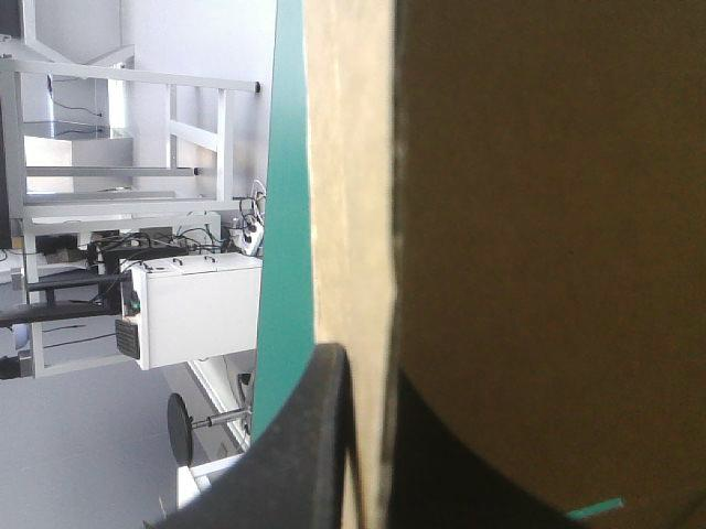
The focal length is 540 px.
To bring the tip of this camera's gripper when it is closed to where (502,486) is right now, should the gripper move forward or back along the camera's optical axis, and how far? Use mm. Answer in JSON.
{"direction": "back", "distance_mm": 54}

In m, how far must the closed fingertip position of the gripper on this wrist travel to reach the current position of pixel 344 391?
0.02

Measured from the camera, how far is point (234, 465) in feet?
0.24

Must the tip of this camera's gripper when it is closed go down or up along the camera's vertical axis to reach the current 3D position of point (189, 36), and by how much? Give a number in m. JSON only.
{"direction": "up", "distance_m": 1.130}

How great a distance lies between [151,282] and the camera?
220.0cm

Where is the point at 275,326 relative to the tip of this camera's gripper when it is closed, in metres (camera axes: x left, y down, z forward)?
(0.080, 0.064, 0.462)

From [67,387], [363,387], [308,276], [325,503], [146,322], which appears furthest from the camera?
[67,387]

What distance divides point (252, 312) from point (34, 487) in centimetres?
157.5

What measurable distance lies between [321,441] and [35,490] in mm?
3433

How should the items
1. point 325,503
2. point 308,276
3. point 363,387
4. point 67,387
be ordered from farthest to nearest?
point 67,387, point 308,276, point 363,387, point 325,503

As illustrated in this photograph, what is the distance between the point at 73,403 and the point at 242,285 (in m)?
1.68

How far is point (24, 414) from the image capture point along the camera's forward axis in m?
3.17

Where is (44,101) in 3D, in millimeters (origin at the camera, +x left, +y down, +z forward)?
(2025, -904, 3670)

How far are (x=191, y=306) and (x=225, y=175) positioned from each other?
66.4cm

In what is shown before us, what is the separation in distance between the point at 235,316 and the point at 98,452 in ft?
4.62

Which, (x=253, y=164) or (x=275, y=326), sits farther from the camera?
(x=253, y=164)

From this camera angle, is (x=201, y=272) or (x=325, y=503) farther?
(x=201, y=272)

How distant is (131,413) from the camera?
3.33 m

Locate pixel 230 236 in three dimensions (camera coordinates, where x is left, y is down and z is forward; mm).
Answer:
(600, -5, 2748)

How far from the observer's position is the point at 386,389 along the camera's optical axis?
0.302ft

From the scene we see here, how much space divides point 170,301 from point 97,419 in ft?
4.88

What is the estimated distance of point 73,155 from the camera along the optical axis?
363.8 cm

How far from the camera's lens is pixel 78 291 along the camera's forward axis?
265.3 centimetres

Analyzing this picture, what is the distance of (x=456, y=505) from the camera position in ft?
0.20

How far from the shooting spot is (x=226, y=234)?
9.121 feet

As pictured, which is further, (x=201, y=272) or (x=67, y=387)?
(x=67, y=387)

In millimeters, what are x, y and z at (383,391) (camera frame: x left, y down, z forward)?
(-6, 26, 91)
